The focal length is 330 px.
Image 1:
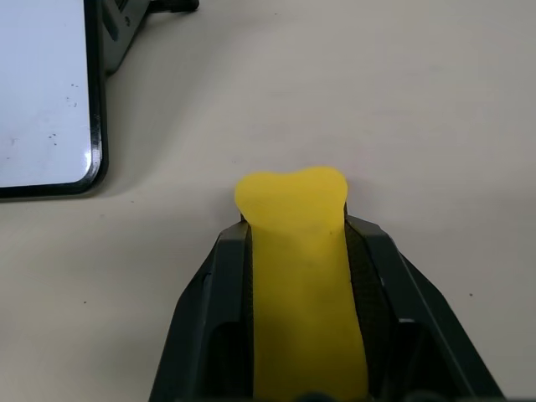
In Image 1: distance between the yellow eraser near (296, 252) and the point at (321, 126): 55 mm
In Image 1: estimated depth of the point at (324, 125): 124 mm
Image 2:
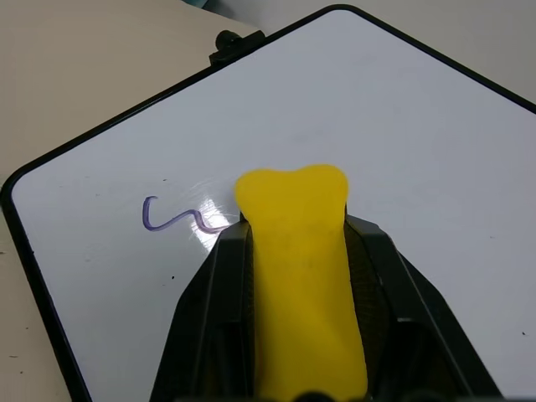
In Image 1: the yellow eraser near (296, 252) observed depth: 91 mm
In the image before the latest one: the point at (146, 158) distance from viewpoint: 119 mm
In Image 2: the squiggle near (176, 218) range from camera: 123 mm
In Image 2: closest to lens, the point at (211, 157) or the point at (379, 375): the point at (379, 375)
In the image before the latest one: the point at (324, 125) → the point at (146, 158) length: 66 mm
